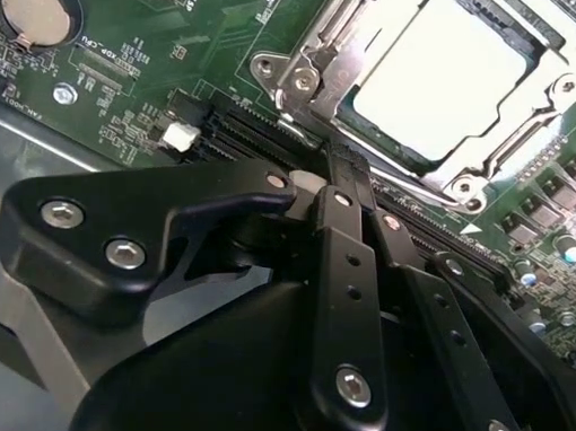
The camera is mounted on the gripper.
| depth of the surface at <242, 398> | 6.5 cm |
| deeper object, the surface at <532, 106> vs the surface at <96, 228> | the surface at <532, 106> |
| greater camera distance (the surface at <418, 281>, the surface at <555, 317>) | the surface at <555, 317> |
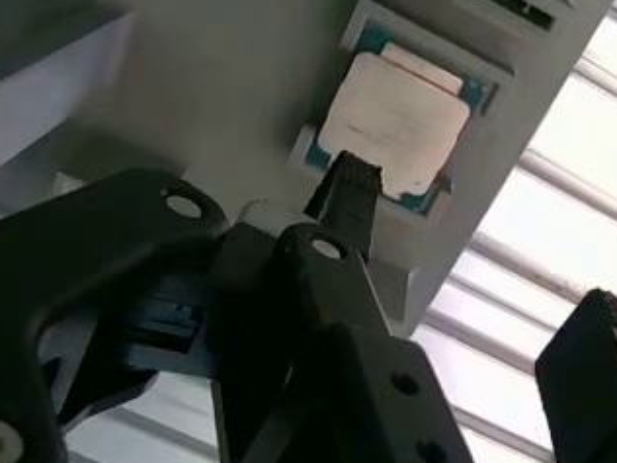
| depth of the surface at <547, 12> | 23.4 cm |
| deeper object, the surface at <291, 268> vs the surface at <563, 32> | the surface at <563, 32> |
| greater camera distance (the surface at <545, 350>, the surface at <82, 213>) | the surface at <545, 350> |
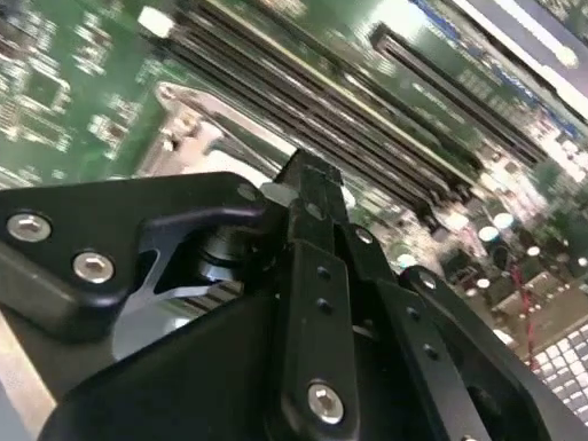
| depth of the surface at <204, 235> | 10.8 cm |
| deeper object, the surface at <75, 31> vs the surface at <585, 99> | the surface at <75, 31> |
| greater camera distance (the surface at <454, 321>, the surface at <39, 360>) | the surface at <454, 321> |
